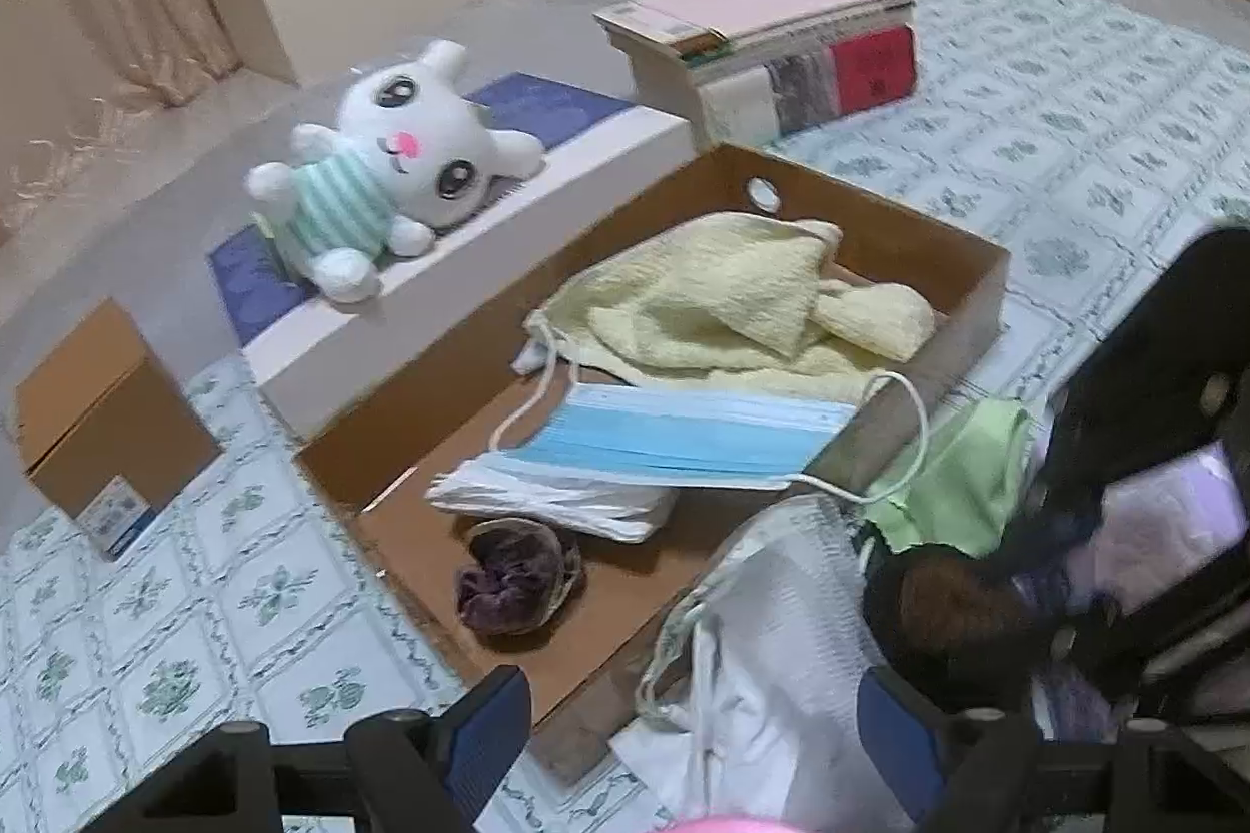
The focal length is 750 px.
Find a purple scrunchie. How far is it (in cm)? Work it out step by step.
Location: (515, 575)
Edge pixels: (461, 570), (573, 598)
Size in the image = √((573 - 461)² + (598 - 570)²) = 115 px
Physical size ≈ 5.4 cm
Depth = focal length · physical size / size in the image = 750 · 5.4 / 115 = 35.2 cm
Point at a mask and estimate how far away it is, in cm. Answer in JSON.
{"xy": [668, 445], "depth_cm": 36.8}
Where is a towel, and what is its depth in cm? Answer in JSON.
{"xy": [738, 304], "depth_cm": 37.3}
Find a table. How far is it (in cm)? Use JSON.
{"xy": [1098, 195], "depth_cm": 47.0}
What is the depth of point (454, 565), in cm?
36.6
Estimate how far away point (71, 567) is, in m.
0.415
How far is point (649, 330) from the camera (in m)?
0.403
